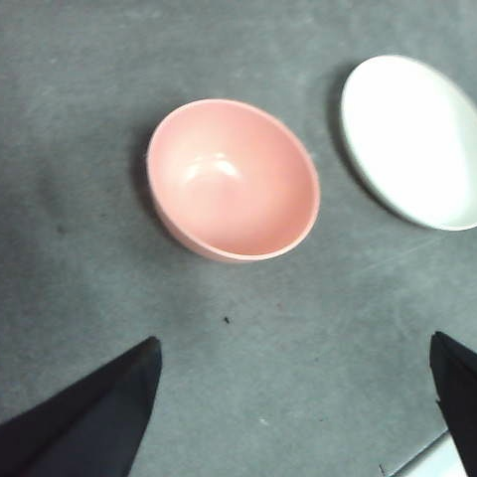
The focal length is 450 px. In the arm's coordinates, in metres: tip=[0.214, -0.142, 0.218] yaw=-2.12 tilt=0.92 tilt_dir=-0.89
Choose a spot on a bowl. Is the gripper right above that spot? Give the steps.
Bowl: pixel (234, 183)
Spot straight below the gripper: (171, 424)
Error right in the picture ≈ 0.023 m
Error up in the picture ≈ 0.178 m
Picture right, in the arm's axes = (cos(yaw), sin(yaw)) = (cos(-2.12), sin(-2.12)) = (-0.522, -0.853)
Picture up, in the arm's axes = (-sin(yaw), cos(yaw)) = (0.853, -0.522)
Move = error right · picture right + error up · picture up = 0.023 · (-0.522, -0.853) + 0.178 · (0.853, -0.522) = (0.140, -0.113) m
New position = tip + move = (0.214, -0.142) + (0.140, -0.113) = (0.354, -0.255) m
Distance to move = √(0.140² + (-0.113)²) = 0.180 m
Lined up (within 0.02 m)? 0.180 ≥ 0.02, so no
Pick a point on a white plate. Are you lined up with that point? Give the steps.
White plate: pixel (423, 149)
Spot straight below the gripper: (171, 424)
Error right in the picture ≈ 0.227 m
Error up in the picture ≈ 0.280 m
Picture right, in the arm's axes = (cos(yaw), sin(yaw)) = (cos(-2.12), sin(-2.12)) = (-0.522, -0.853)
Picture up, in the arm's axes = (-sin(yaw), cos(yaw)) = (0.853, -0.522)
Move = error right · picture right + error up · picture up = 0.227 · (-0.522, -0.853) + 0.280 · (0.853, -0.522) = (0.120, -0.340) m
New position = tip + move = (0.214, -0.142) + (0.120, -0.340) = (0.334, -0.482) m
Distance to move = √(0.120² + (-0.340)²) = 0.361 m
Lined up (within 0.02 m)? 0.361 ≥ 0.02, so no
